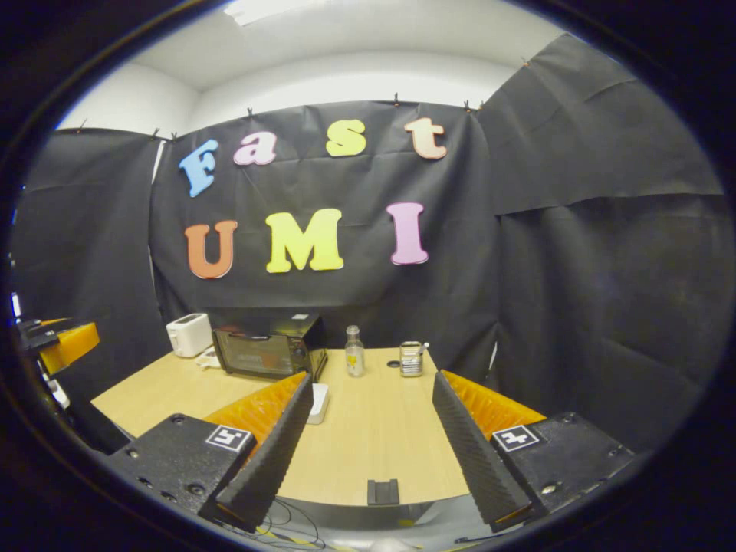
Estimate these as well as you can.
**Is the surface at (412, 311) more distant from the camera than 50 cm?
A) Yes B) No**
A

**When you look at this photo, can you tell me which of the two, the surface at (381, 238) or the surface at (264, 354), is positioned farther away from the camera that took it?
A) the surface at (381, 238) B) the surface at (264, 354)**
A

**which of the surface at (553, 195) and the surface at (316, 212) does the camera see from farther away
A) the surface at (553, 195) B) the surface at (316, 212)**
B

